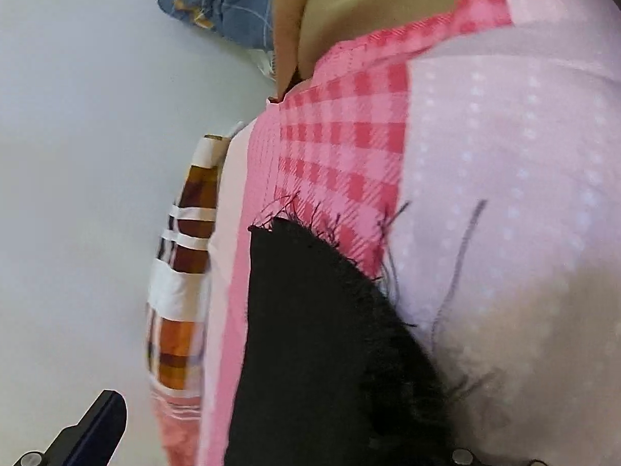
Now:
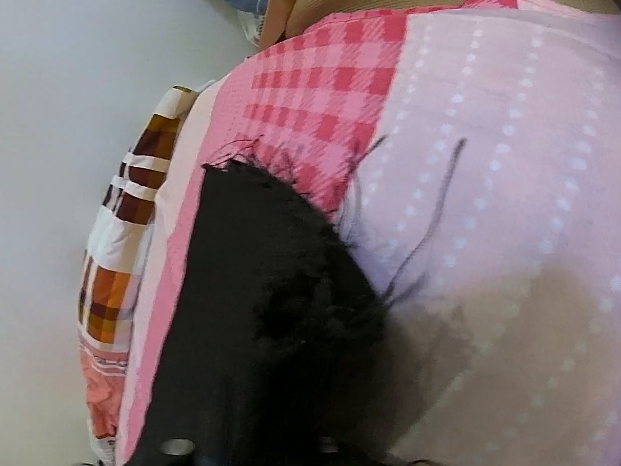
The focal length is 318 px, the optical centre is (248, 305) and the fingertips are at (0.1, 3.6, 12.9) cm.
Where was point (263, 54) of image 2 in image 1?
[284, 104]
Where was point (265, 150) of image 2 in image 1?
[305, 207]
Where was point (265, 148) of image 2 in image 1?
[304, 205]
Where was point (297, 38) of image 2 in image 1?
[311, 87]
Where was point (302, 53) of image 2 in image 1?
[319, 105]
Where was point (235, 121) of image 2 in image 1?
[270, 175]
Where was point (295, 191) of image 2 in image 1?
[339, 254]
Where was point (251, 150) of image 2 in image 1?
[291, 207]
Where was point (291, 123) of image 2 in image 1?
[323, 180]
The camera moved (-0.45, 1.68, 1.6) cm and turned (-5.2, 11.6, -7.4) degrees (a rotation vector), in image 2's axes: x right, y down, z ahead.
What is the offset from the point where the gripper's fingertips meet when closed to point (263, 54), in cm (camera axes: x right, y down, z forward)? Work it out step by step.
Same point in image 1: (284, 104)
Lens distortion: too large to triangulate
Depth by eye ~ 18.4 cm
Right of the camera ~ 1.2 cm
Down from the camera ~ -18.9 cm
Offset = (right, down, depth) - fingertips = (1.2, -18.9, 18.4) - (0.1, 3.6, 12.9) = (1.1, -22.5, 5.5) cm
Between the fingers? no
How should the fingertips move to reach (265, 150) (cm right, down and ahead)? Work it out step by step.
Same point in image 1: (305, 207)
Lens distortion: too large to triangulate
Depth by eye ~ 17.5 cm
Right of the camera ~ 1.1 cm
Down from the camera ~ -9.3 cm
Offset = (right, down, depth) - fingertips = (1.1, -9.3, 17.5) - (0.1, 3.6, 12.9) = (1.0, -12.9, 4.6) cm
Between the fingers? no
